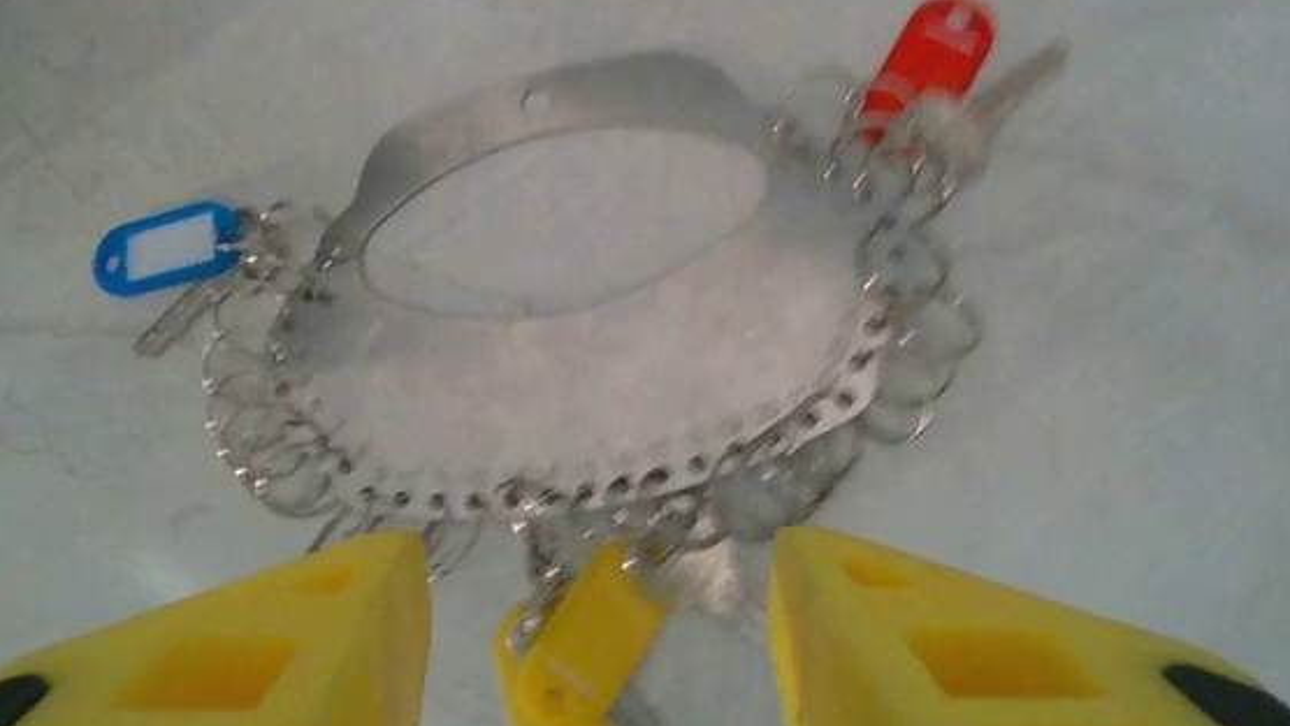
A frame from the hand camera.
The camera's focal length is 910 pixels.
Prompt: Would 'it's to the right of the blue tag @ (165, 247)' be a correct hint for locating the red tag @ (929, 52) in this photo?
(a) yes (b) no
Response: a

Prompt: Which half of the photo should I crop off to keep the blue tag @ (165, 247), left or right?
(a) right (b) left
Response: a

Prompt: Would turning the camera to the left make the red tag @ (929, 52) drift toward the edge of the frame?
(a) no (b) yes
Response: b

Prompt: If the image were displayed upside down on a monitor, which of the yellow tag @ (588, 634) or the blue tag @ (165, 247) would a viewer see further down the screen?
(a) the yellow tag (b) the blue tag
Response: b

